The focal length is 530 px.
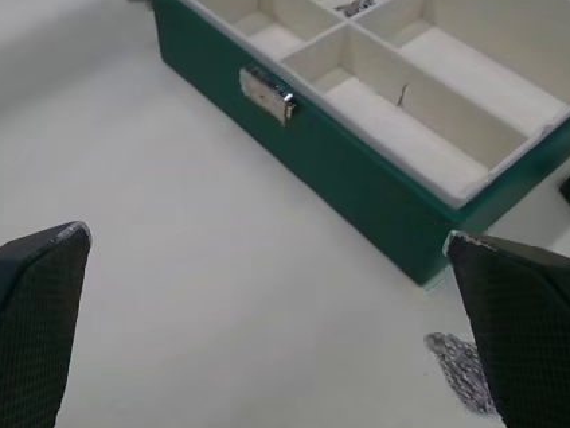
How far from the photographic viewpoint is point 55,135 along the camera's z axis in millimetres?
297

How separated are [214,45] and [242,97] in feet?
0.105

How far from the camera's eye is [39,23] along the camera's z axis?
356 mm

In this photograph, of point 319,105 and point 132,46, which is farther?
point 132,46

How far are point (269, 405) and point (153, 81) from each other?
0.690ft

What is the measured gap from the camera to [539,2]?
0.307m

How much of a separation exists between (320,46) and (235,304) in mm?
158

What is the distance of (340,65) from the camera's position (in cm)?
33.1

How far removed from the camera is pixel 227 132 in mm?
303

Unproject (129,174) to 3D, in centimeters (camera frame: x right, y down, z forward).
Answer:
(-8.6, -2.2, 28.3)

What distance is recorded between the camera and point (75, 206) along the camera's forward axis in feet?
0.881

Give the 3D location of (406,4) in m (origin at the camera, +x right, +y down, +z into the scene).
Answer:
(0.077, -0.133, 0.338)

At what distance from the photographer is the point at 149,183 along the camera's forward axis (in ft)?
0.919

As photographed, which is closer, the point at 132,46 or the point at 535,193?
the point at 535,193

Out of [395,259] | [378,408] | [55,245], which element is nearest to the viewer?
[55,245]

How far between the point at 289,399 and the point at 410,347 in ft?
0.189

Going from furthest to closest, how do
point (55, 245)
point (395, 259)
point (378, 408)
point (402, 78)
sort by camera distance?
point (402, 78)
point (395, 259)
point (378, 408)
point (55, 245)

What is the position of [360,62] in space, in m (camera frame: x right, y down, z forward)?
(0.045, -0.091, 0.320)

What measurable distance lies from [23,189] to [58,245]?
0.218 meters

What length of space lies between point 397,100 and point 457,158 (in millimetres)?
50

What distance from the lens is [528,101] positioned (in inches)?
12.69

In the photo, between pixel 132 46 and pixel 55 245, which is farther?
pixel 132 46

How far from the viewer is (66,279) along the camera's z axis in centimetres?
8.6
